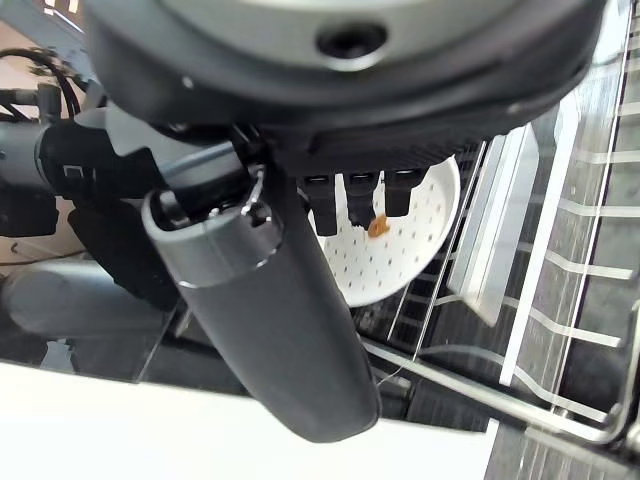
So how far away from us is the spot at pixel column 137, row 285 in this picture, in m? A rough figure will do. 0.15 m
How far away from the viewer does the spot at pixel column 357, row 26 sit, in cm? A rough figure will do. 4 cm
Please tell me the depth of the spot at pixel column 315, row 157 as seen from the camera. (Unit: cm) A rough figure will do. 7 cm
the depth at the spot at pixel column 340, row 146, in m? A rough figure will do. 0.07 m
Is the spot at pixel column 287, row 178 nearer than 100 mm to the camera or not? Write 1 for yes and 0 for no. 1
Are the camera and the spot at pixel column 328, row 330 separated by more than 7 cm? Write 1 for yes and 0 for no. 1
